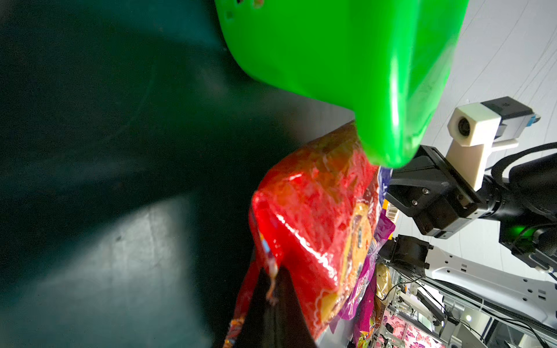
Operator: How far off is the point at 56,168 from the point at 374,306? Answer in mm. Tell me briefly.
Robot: Taking depth into account, the point at 374,306 and the point at 56,168 are 990 mm apart.
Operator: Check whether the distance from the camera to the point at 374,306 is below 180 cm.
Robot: yes
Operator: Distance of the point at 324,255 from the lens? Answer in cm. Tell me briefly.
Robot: Along the camera's viewing axis, the point at 324,255 is 8.1 cm out.
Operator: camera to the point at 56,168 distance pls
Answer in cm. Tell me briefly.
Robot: The point at 56,168 appears at a camera distance of 7.0 cm.
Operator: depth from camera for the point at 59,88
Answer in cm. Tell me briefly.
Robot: Looking through the camera, the point at 59,88 is about 6.6 cm away.
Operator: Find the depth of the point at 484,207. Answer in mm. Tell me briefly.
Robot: The point at 484,207 lies at roughly 219 mm from the camera.
